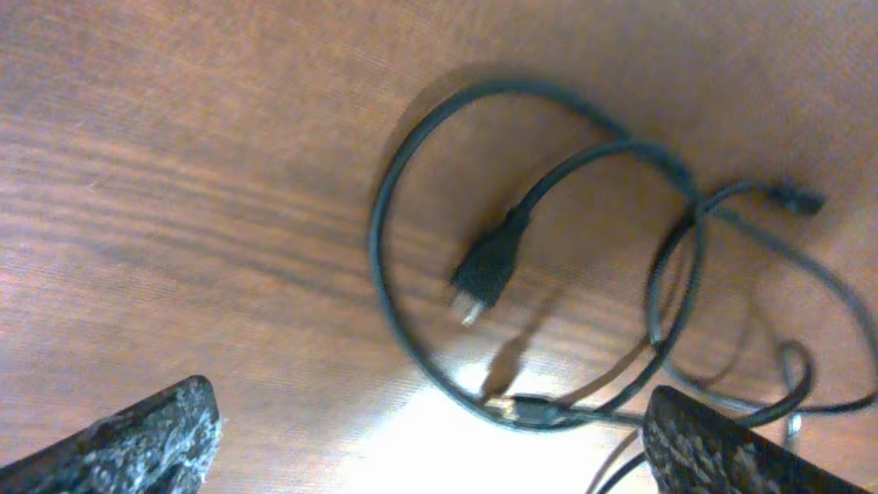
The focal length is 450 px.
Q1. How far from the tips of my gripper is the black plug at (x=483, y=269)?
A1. It's 10.3 centimetres.

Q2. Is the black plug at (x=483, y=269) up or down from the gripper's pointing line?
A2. The gripper should go down.

